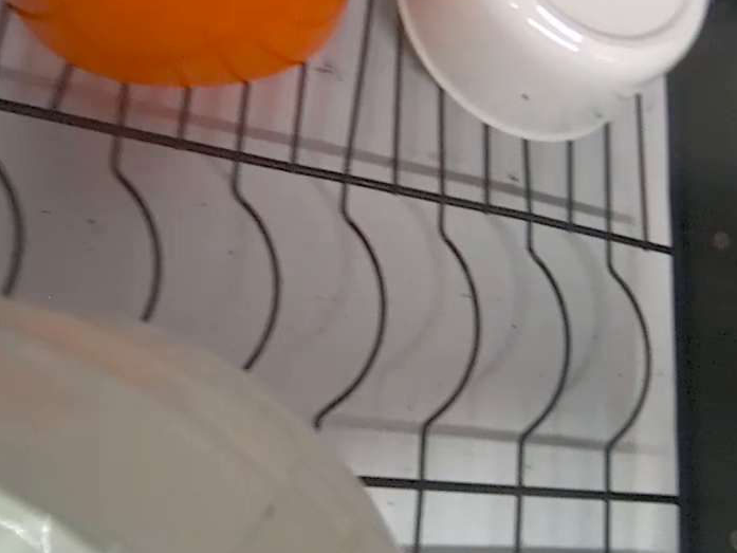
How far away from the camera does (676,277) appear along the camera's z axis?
10.60 inches

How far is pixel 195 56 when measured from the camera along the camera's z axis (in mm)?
214

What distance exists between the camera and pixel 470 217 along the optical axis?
0.858ft

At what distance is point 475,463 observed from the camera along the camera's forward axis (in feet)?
0.81

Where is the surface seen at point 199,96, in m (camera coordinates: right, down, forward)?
(-0.055, -0.057, 0.243)

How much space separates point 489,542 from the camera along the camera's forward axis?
0.799ft

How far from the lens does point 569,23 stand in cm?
21.3

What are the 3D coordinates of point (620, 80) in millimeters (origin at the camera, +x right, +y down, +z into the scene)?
(82, -59, 222)

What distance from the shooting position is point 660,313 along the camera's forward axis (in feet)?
0.89

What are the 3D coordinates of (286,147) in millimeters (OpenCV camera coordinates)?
(-27, -42, 249)

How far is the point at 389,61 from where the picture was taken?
0.27m

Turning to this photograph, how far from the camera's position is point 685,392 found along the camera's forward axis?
259 mm
